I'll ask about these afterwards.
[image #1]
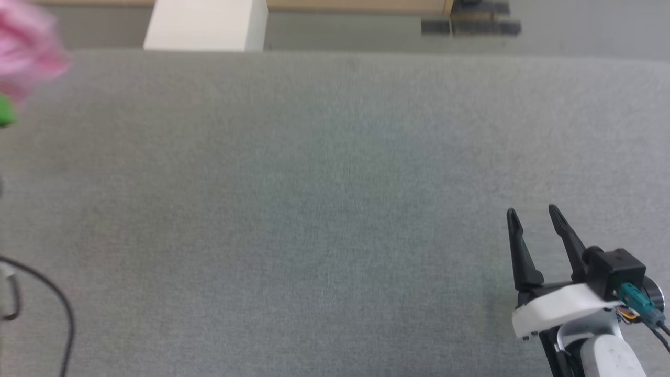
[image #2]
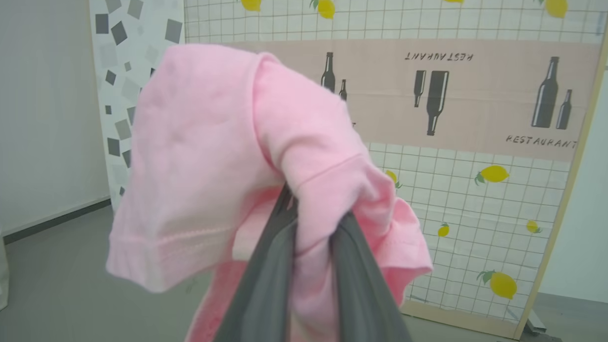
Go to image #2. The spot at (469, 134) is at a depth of 0.672m.
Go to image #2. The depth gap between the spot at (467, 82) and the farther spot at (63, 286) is 0.280m.
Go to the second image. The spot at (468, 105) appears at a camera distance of 0.656m.
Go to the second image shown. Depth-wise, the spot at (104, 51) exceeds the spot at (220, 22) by 0.172m.
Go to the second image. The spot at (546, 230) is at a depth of 0.666m.
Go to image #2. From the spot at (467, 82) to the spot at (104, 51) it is 1.386m.
